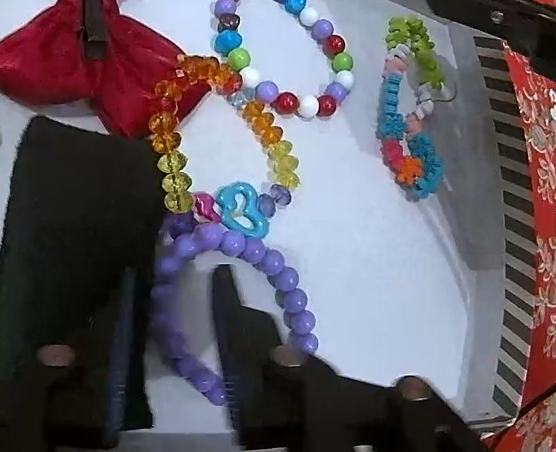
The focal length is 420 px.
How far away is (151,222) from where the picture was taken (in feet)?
0.396

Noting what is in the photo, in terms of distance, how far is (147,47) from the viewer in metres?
0.139

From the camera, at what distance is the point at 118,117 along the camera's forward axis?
0.129 meters

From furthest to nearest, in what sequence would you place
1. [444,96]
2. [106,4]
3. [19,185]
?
[444,96] > [106,4] > [19,185]

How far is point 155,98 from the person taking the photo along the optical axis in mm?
133

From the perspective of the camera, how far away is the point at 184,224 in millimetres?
141

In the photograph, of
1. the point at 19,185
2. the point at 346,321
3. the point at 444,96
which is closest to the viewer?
the point at 19,185

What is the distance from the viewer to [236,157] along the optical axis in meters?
0.162

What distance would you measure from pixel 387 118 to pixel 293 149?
0.049m

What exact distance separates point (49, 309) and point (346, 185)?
12.8 centimetres

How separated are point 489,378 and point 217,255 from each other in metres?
0.155

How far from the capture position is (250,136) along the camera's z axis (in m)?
0.166

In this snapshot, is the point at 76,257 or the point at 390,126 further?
the point at 390,126

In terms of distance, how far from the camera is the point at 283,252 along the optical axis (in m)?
0.166

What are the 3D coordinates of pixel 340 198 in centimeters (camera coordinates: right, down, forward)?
(2.7, -1.1, 17.9)

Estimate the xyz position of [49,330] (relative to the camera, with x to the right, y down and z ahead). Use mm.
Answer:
(-62, 31, 102)

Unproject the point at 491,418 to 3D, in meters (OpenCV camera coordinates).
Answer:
(0.112, 0.095, 0.174)

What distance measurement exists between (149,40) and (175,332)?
10.9cm

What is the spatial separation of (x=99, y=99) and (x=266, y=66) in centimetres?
7.6

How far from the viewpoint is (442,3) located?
155 mm

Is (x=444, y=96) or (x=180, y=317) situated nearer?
(x=180, y=317)

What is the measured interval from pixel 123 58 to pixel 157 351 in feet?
0.353
